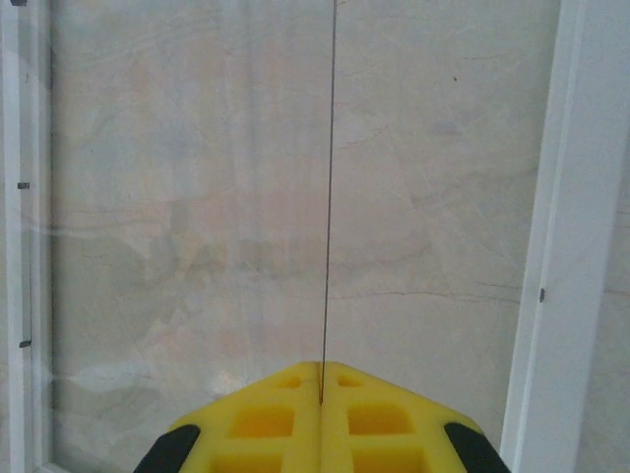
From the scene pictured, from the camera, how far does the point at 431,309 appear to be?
18.1cm

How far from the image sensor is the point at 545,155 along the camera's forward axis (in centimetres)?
15.8

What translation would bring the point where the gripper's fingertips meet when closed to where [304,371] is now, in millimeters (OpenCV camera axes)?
(-3, -6, -9)

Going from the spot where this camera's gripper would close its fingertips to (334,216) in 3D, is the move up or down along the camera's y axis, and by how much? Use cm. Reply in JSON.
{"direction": "up", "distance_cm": 4.6}

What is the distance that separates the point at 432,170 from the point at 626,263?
0.274ft

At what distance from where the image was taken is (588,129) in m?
0.152

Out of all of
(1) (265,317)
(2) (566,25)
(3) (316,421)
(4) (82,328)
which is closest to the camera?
(3) (316,421)

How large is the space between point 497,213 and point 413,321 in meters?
0.062

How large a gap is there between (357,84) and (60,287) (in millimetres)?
258

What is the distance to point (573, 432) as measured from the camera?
0.162m

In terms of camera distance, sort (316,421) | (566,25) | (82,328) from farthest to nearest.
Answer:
(82,328), (566,25), (316,421)

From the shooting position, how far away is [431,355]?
0.600 ft

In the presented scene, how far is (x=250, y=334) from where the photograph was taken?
0.730ft

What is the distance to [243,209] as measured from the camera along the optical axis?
218 millimetres

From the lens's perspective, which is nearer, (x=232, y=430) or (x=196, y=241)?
(x=232, y=430)

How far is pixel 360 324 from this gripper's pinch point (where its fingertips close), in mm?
106

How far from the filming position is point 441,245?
0.581ft

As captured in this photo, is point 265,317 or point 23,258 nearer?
point 265,317

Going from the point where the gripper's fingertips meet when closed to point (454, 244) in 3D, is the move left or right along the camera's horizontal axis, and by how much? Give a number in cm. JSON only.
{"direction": "right", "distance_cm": 6.4}

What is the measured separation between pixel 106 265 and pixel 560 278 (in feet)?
0.874

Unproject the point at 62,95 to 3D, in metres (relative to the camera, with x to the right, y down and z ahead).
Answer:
(-0.175, -0.101, 0.270)

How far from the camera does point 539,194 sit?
0.160 metres

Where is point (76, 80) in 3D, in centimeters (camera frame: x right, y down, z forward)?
(-16.1, -10.8, 26.4)

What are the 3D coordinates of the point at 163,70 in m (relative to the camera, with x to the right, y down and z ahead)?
(-0.089, -0.101, 0.233)

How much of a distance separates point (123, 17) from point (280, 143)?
140 millimetres

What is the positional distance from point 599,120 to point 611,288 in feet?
0.218

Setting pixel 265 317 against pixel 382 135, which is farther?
pixel 265 317
